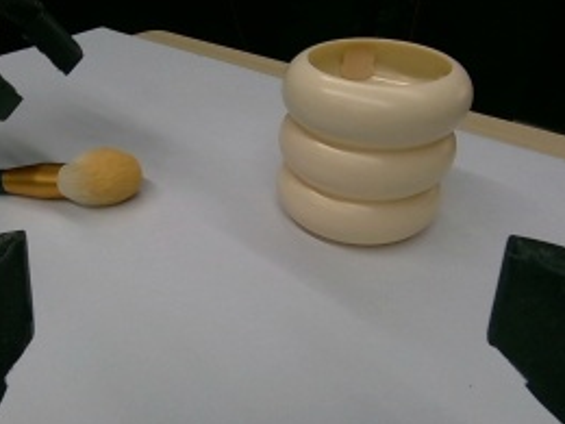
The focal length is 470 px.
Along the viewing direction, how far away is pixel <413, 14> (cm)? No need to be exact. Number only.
183

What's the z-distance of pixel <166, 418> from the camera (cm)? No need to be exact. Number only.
19

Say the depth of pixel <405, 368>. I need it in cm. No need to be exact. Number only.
22

